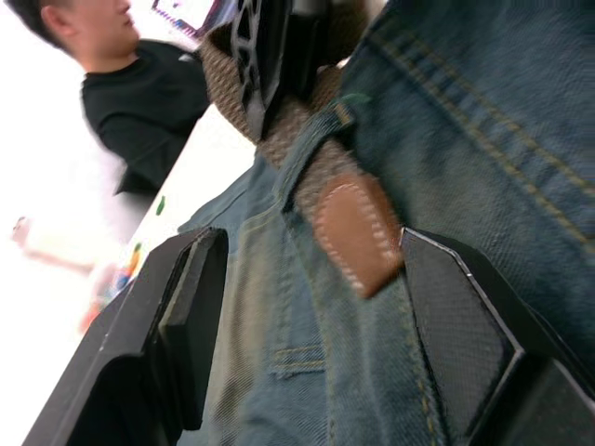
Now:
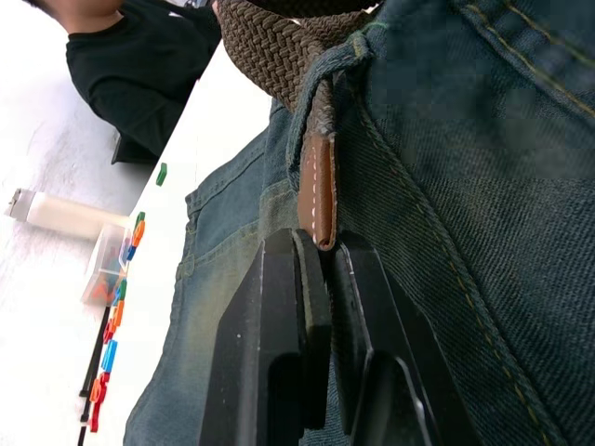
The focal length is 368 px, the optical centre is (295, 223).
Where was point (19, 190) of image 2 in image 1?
[23, 217]
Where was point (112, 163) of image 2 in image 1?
[116, 193]
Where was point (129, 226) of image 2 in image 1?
[125, 255]
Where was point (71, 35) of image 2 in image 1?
[87, 74]
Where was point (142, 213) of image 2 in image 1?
[139, 244]
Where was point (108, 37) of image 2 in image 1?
[121, 77]
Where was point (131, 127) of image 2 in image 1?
[136, 160]
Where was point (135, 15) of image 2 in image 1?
[148, 57]
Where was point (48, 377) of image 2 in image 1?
[31, 405]
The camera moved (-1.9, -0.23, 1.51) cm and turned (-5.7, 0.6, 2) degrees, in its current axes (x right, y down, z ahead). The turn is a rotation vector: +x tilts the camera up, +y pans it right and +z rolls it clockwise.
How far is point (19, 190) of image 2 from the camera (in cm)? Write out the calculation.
In image 1: (23, 217)
Lens distortion: small
With the camera's turn undone = (23, 217) rotated by (5.7, -0.6, -2) degrees = (15, 190)
Disparity in x = 15 - 19 = -4 px, too small to triangulate
Estimated depth ~ 66.3 cm
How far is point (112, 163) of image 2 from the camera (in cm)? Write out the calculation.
In image 1: (116, 193)
Lens distortion: small
With the camera's turn undone = (116, 193) rotated by (5.7, -0.6, -2) degrees = (107, 162)
Disparity in x = 107 - 112 = -5 px, too small to triangulate
Estimated depth ~ 88.7 cm
